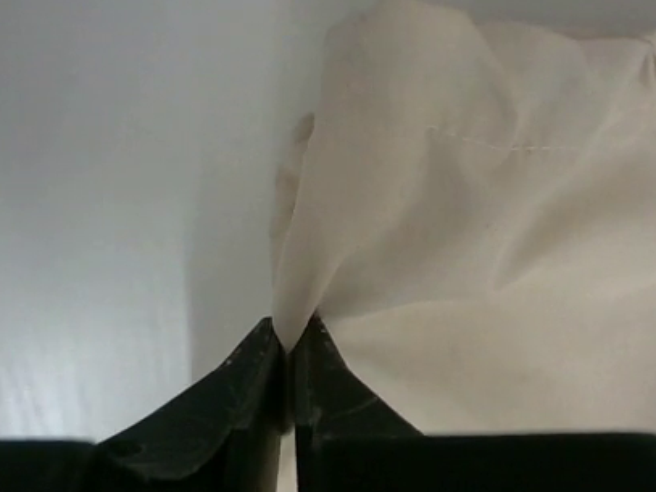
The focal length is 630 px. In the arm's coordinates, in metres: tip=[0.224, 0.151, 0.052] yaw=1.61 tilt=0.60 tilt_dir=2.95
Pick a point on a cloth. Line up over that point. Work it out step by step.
Cloth: pixel (540, 229)
Spot straight below the gripper: (283, 271)
Offset right in the image ≈ 0.076 m
Offset up in the image ≈ 0.013 m
Image right, in the arm's axes = (cos(yaw), sin(yaw)) = (cos(1.61), sin(1.61)) = (-0.039, 0.999)
Image up, in the arm's axes = (-sin(yaw), cos(yaw)) = (-0.999, -0.039)
Move = offset right · image right + offset up · image up = 0.076 · (-0.039, 0.999) + 0.013 · (-0.999, -0.039) = (-0.016, 0.075) m
Target = tip + move = (0.224, 0.151) + (-0.016, 0.075) = (0.208, 0.226) m
Distance to move = √((-0.016)² + 0.075²) = 0.077 m
Lined up before moving (within 0.02 m)? 0.077 ≥ 0.02, so no
